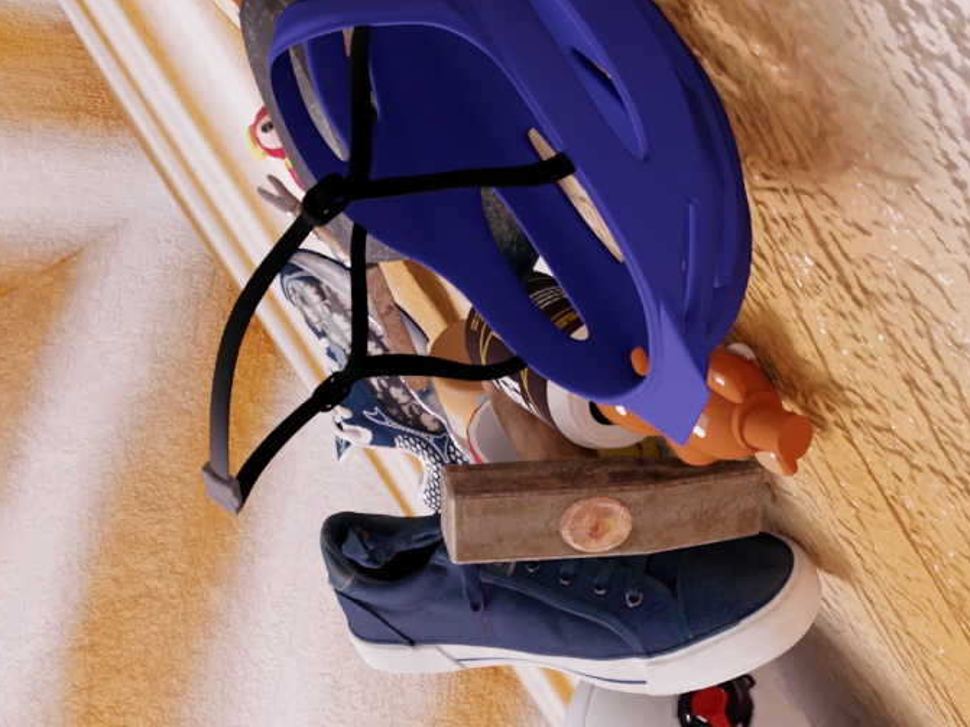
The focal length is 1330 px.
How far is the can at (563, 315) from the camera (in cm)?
72.2
